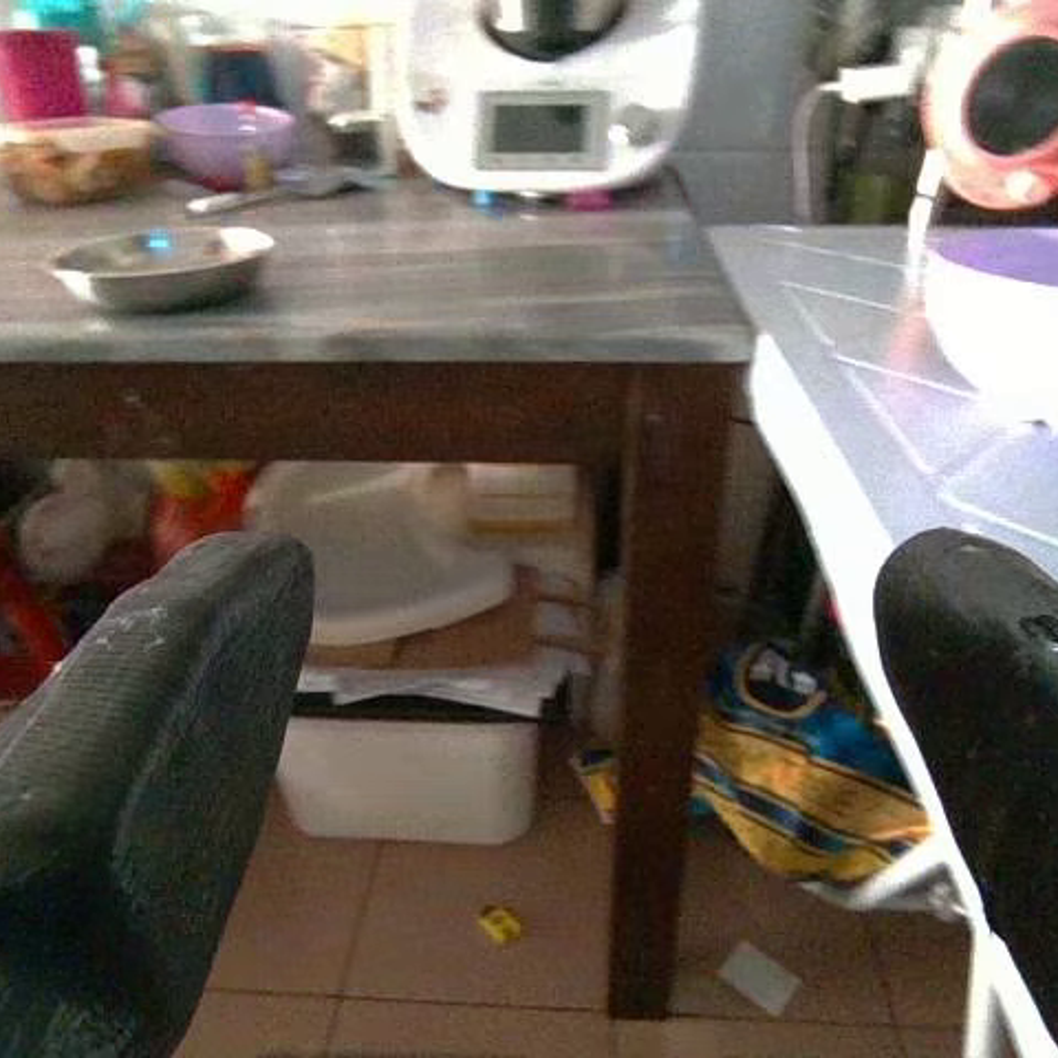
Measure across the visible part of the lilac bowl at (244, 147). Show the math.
Actual size ≈ 12.8 cm
Edges: (166, 147), (292, 147)
Size in pixels = 292 - 166 = 126 px
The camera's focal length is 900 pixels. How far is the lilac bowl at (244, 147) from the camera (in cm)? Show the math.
Depth = focal length · actual size / size in pixels = 900 · 12.8 / 126 = 91.4 cm
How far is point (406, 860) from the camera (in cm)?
105.5
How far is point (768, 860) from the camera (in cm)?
88.8
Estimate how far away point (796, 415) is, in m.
0.42
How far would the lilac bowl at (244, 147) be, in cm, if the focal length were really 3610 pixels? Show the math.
Depth = focal length · actual size / size in pixels = 3610 · 12.8 / 126 = 366.7 cm
